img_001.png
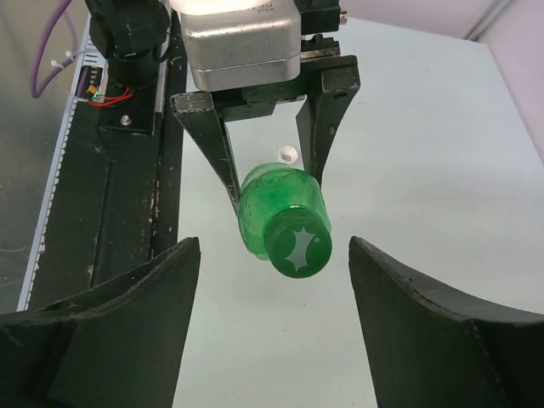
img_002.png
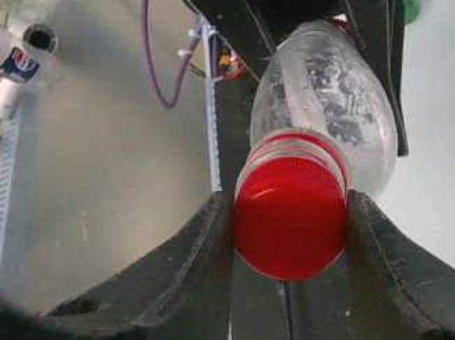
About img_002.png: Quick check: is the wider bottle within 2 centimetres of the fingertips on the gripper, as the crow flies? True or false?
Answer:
False
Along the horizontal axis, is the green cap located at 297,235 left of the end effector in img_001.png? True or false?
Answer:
False
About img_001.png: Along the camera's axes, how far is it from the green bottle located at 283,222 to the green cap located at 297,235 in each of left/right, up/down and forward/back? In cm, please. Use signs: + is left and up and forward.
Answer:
(-0.6, -0.6, -0.1)
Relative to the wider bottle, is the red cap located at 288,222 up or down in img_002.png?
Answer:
down
